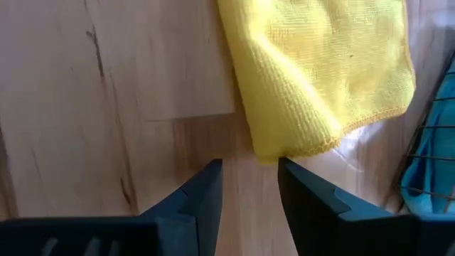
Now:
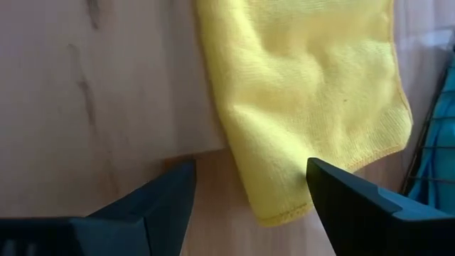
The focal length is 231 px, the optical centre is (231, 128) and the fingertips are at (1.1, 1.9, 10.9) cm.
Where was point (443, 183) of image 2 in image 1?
[441, 160]
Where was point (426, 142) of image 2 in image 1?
[428, 122]
